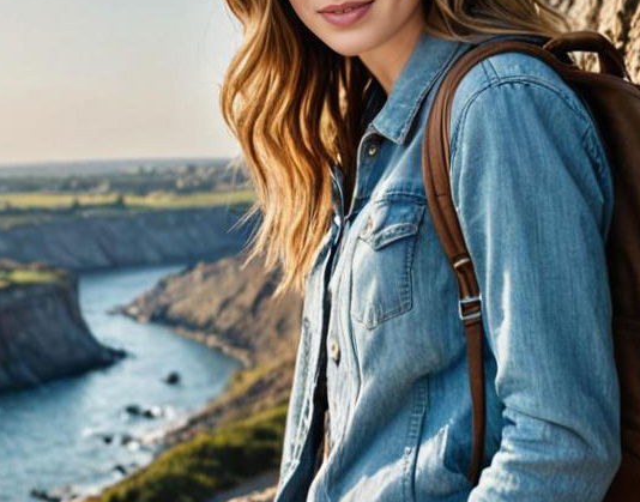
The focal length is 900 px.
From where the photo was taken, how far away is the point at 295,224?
254cm

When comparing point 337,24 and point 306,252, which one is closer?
point 337,24

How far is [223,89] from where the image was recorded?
96.5 inches

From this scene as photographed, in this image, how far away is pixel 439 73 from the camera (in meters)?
1.91

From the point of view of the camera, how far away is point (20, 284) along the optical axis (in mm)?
57752

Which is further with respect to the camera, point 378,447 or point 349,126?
point 349,126

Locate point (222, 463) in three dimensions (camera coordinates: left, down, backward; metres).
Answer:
(2.43, 5.27, -22.24)

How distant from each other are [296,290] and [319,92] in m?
0.64

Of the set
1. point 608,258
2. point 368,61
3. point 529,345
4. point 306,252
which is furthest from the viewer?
point 306,252

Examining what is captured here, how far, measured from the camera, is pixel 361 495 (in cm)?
182

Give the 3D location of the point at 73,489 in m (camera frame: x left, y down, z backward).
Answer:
(10.14, 9.84, -36.38)

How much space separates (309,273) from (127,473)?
1520 inches

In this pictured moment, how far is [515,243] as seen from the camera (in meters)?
1.51

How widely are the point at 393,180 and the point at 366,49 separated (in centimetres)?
38

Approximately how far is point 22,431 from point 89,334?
17.2 metres

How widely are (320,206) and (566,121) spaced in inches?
40.2

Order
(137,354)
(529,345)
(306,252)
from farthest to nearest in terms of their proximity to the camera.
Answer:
(137,354) → (306,252) → (529,345)

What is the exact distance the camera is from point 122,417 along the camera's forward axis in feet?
159

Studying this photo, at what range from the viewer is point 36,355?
57.8m

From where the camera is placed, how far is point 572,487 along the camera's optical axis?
1.51m

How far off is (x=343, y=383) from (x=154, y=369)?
5996 centimetres

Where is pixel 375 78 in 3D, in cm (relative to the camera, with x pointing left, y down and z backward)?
(-15, -46, -241)

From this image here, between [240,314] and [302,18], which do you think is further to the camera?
[240,314]
